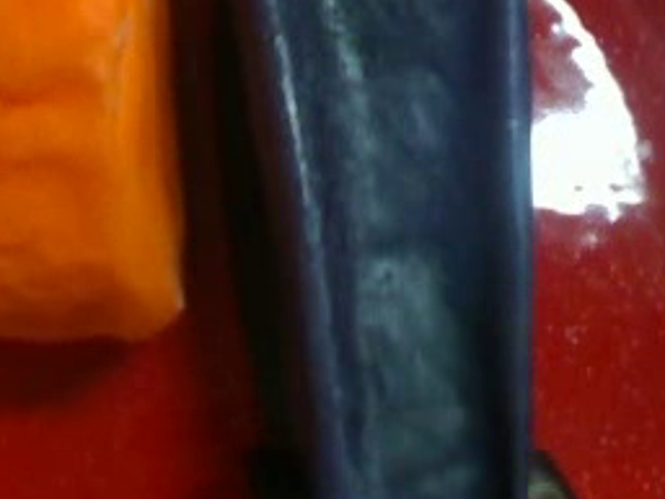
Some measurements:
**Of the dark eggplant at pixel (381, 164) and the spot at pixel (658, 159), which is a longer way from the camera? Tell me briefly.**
Probably the spot at pixel (658, 159).

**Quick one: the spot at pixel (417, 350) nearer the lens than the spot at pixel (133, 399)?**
Yes

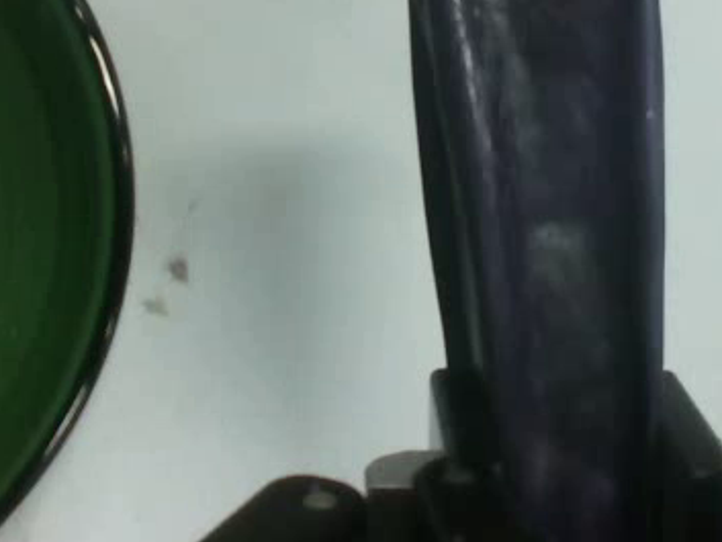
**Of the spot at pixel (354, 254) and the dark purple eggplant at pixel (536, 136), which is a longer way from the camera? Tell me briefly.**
Probably the spot at pixel (354, 254).

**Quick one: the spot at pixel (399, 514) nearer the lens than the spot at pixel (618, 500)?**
Yes

